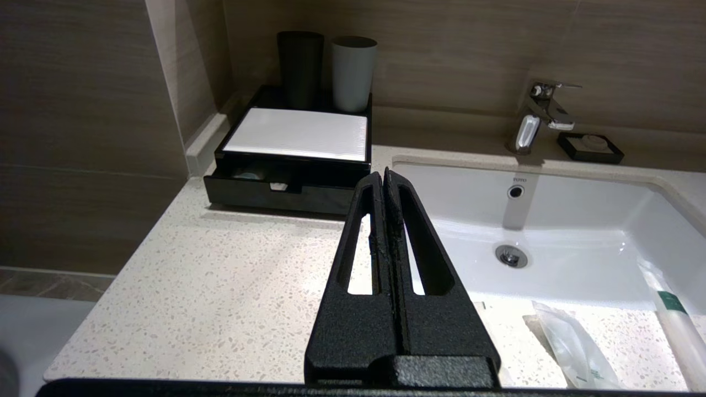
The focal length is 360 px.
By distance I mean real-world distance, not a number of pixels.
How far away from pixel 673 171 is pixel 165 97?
0.859 metres

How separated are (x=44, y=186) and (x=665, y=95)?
1.091 metres

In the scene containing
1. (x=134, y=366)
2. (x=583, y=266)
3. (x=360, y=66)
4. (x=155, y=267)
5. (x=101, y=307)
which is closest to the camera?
(x=134, y=366)

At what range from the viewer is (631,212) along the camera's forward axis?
66.4cm

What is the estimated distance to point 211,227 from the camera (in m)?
0.463

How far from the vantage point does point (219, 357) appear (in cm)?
33.2

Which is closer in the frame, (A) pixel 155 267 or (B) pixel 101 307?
(B) pixel 101 307

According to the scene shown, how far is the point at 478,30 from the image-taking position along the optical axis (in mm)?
609

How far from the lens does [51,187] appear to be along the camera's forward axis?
57.9cm

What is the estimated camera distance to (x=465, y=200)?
682 mm

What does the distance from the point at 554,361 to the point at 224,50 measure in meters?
0.668

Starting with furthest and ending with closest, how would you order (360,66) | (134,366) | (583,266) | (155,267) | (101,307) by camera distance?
(583,266) → (360,66) → (155,267) → (101,307) → (134,366)

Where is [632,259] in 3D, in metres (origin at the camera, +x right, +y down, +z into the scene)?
(0.511, 0.100, 0.645)

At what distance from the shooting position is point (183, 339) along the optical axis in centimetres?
34.4

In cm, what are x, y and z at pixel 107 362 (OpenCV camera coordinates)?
(-22.1, 14.3, 32.3)

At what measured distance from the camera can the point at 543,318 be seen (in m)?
0.354

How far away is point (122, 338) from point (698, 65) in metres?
0.940

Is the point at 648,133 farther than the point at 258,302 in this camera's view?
Yes

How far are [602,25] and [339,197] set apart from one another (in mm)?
535

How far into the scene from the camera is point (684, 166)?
2.177ft

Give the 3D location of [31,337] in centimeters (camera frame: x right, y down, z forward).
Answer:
(-51.9, 21.6, 58.0)

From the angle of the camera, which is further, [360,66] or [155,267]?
[360,66]

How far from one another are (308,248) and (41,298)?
0.541m
